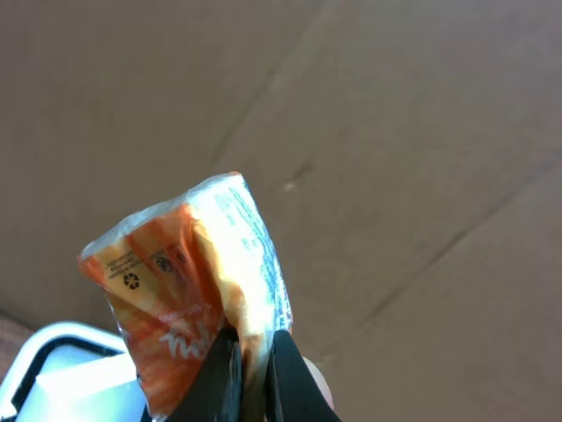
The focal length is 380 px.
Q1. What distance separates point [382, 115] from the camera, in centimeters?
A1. That's 19.4 centimeters.

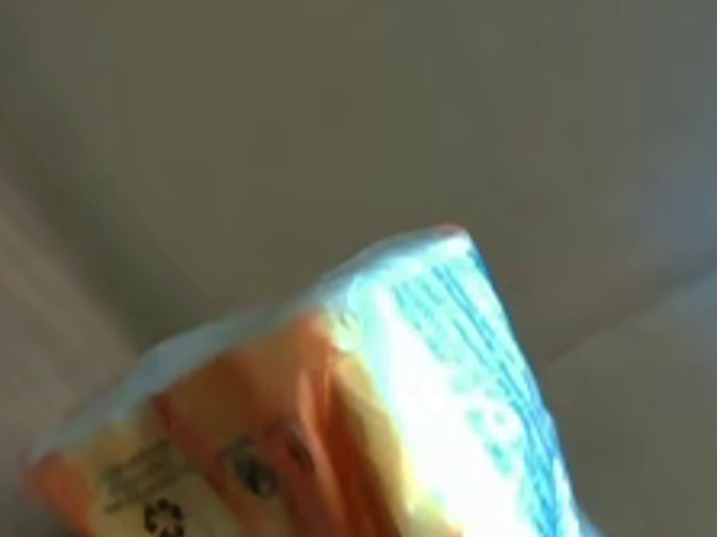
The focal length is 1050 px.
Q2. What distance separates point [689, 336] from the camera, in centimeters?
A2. That's 20.2 centimeters.

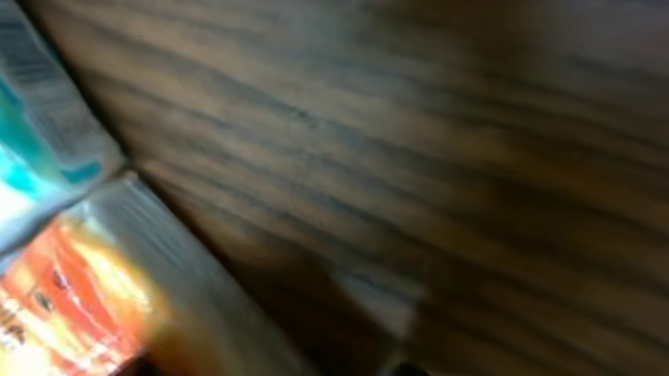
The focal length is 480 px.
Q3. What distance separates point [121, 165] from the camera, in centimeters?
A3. That's 9.6 centimeters.

